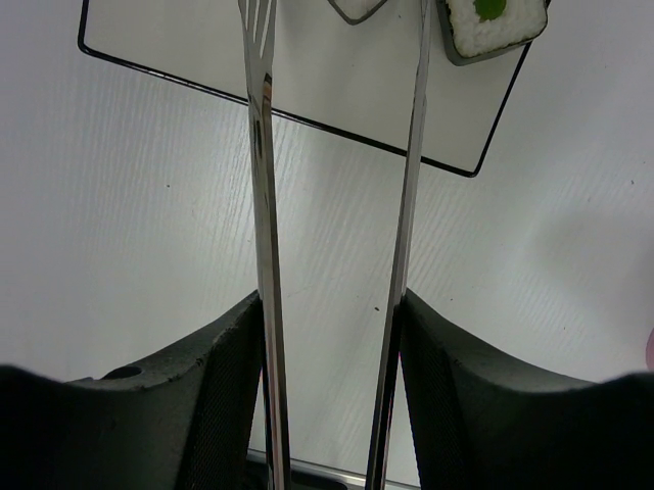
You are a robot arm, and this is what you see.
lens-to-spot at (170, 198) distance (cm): 25
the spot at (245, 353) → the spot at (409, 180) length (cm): 16
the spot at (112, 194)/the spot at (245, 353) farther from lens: spot at (112, 194)
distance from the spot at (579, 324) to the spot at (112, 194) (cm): 33
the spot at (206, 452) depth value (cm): 8
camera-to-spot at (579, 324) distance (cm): 28
